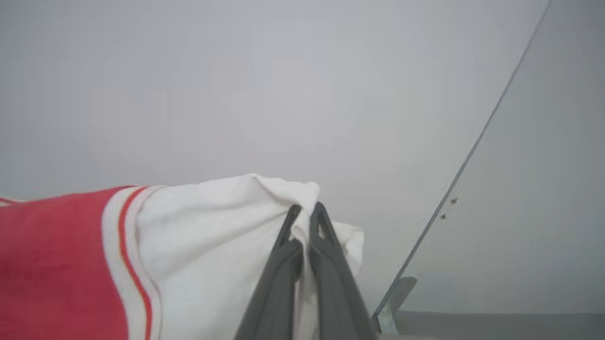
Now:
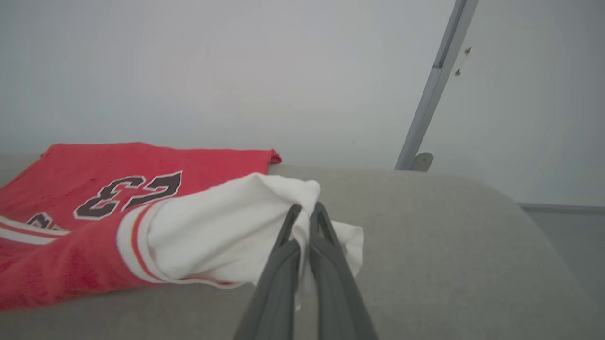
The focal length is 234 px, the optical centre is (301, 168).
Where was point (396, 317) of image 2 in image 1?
out of view
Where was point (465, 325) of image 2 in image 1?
out of view
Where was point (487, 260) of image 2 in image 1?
out of view
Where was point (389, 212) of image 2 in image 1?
out of view
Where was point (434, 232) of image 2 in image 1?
out of view
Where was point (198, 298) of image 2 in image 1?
out of view
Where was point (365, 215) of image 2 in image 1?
out of view
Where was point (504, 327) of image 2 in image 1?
out of view
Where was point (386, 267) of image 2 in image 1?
out of view
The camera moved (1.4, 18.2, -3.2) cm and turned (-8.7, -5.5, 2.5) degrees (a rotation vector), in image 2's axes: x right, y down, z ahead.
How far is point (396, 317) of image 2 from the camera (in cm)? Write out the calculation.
Match in image 1: out of view, so can't triangulate
Depth ≈ 20.1 cm
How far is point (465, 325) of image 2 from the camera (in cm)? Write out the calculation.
Match in image 1: out of view, so can't triangulate
Depth ≈ 20.0 cm
